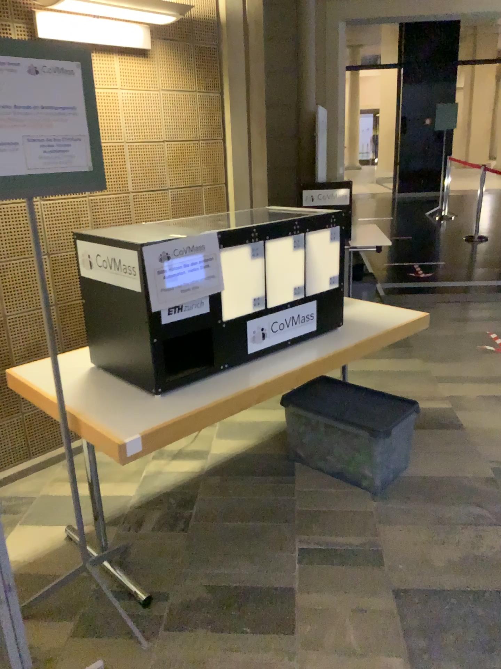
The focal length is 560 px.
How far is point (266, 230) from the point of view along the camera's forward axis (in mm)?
2057

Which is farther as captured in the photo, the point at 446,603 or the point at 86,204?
the point at 86,204

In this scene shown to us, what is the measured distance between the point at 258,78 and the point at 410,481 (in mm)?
2536

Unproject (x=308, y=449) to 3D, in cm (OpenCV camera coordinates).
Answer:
(29, 61, 277)

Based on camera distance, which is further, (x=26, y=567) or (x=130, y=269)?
(x=26, y=567)

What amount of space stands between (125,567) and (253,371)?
90cm

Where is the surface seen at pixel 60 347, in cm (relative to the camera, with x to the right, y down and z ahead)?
(-96, 10, 284)

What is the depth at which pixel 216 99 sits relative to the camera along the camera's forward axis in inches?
130

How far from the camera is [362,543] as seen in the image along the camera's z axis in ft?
7.29

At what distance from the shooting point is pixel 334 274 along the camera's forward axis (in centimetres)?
240

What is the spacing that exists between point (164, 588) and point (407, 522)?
3.36 ft

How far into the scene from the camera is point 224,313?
6.61 feet

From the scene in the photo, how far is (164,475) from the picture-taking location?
2.73 metres

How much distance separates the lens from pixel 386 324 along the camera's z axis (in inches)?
100

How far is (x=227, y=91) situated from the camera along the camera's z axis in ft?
10.8

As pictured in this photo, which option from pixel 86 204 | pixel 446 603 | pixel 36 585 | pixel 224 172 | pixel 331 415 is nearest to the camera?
pixel 446 603

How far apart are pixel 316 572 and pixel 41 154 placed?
171 cm

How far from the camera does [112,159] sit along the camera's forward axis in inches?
112

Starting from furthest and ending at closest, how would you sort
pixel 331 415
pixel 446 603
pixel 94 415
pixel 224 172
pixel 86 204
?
pixel 224 172
pixel 86 204
pixel 331 415
pixel 446 603
pixel 94 415

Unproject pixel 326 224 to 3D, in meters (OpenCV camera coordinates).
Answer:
(0.31, -0.42, 2.27)

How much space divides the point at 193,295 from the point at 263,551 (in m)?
1.07

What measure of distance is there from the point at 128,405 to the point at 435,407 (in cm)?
216

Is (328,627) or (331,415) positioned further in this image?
(331,415)
